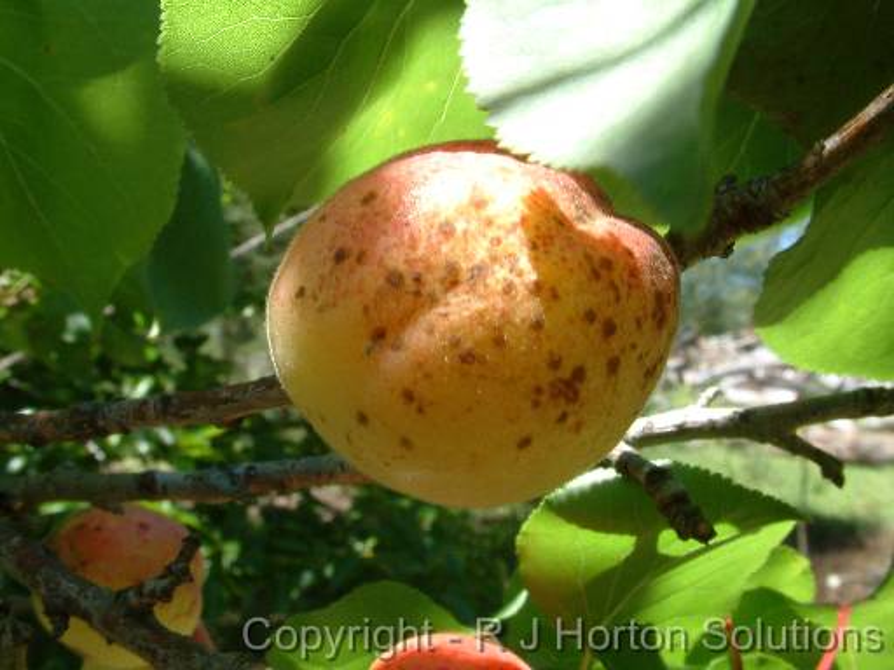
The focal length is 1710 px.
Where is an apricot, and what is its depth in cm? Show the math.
Location: (470, 323)
Opposite edges: (268, 323), (673, 323)
Size in the image = 673 - 268 = 405 px
Actual size ≈ 4.6 cm
Distance from the camera = focal length × actual size / size in the image = 1710 × 4.6 / 405 = 19.4 cm
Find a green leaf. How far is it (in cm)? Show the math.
Location: (641, 552)
Opposite edges: (519, 562), (788, 531)
Size in the image = √((788 - 519)² + (562 - 531)²) = 271 px
Actual size ≈ 4.4 cm
Distance from the camera = focal length × actual size / size in the image = 1710 × 4.4 / 271 = 27.8 cm
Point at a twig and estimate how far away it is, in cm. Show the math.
Location: (664, 494)
Opposite edges: (615, 449), (713, 538)
Size in the image = √((713 - 615)² + (538 - 449)²) = 132 px
Actual size ≈ 1.8 cm
Distance from the camera = focal length × actual size / size in the image = 1710 × 1.8 / 132 = 23.3 cm
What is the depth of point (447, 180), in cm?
19.8
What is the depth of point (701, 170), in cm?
16.8
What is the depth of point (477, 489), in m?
0.20
